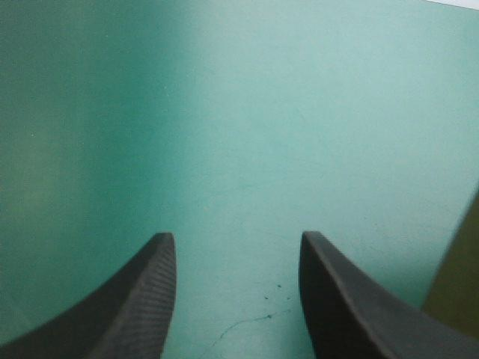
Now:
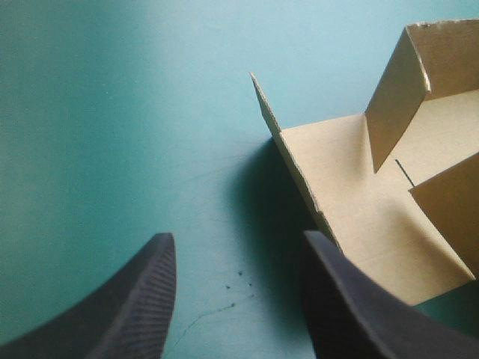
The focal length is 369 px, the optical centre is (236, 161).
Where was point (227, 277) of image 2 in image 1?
[266, 287]
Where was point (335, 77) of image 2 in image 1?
[388, 104]
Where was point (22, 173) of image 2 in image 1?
[84, 163]
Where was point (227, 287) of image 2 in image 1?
[266, 298]
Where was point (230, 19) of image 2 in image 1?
[288, 38]
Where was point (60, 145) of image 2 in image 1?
[120, 140]
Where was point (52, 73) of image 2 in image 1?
[119, 73]
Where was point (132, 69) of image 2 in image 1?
[191, 76]
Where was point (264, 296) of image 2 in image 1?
[301, 312]
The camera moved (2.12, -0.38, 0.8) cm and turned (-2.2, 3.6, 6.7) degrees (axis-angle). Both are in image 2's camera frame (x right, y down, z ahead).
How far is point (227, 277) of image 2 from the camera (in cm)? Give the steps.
Same point in image 1: (266, 287)
Lens distortion: small
Corrected for the turn = (266, 287) rotated by (2.2, -3.6, -6.7) degrees = (256, 268)
Parallax in x = 256 − 227 = 29 px
Pixels from centre = 256 − 236 = 20 px
Depth = (focal length × move right − pixels from centre × move ahead) ÷ parallax = (369 × 2.12 − 20 × 0.8) ÷ 29 = (782.28 − 16) ÷ 29 = 766.28 ÷ 29 = 26.4 cm
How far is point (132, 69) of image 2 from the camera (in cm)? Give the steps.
Same point in image 1: (191, 76)
Lens distortion: small
Corrected for the turn = (191, 76) rotated by (2.2, -3.6, -6.7) degrees = (156, 67)
Parallax in x = 156 − 132 = 24 px
Pixels from centre = 156 − 236 = -80 px
Depth = (focal length × move right − pixels from centre × move ahead) ÷ parallax = (369 × 2.12 − (-80) × 0.8) ÷ 24 = (782.28 − (-64)) ÷ 24 = 846.28 ÷ 24 = 35.3 cm
